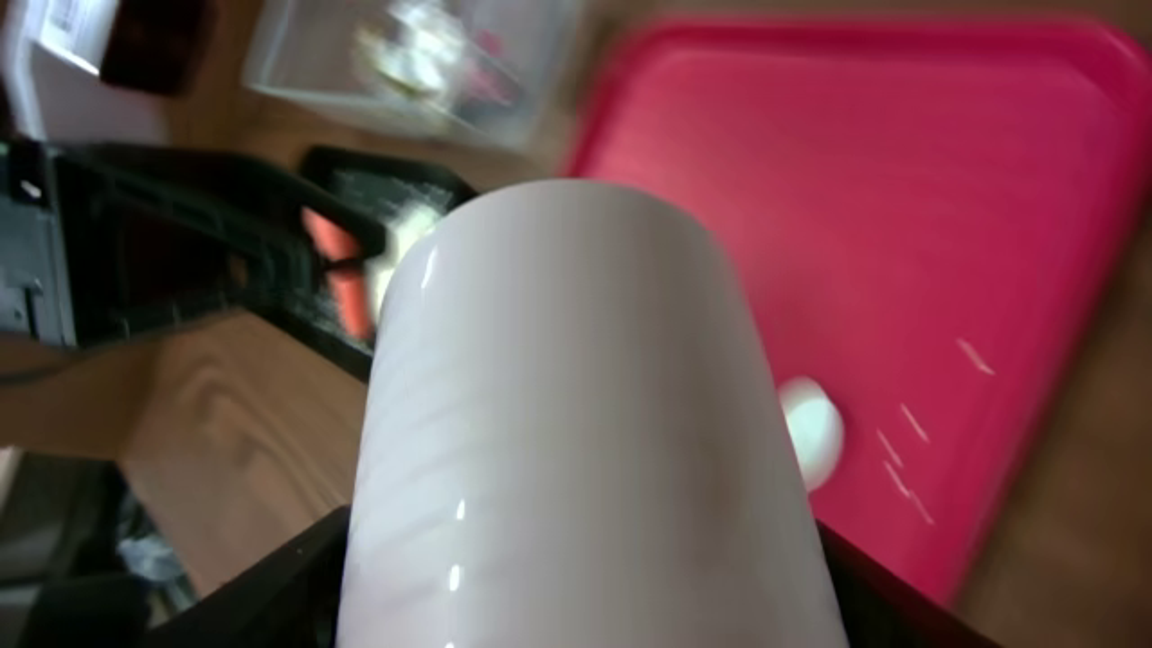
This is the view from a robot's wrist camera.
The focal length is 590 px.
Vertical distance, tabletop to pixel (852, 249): 0.0 in
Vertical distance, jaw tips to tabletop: 9.5 in
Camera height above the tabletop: 12.7 in
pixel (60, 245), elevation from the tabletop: 11.0 in
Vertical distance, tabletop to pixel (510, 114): 1.2 in
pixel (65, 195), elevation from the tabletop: 11.1 in
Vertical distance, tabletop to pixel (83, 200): 10.9 in
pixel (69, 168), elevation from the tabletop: 11.1 in
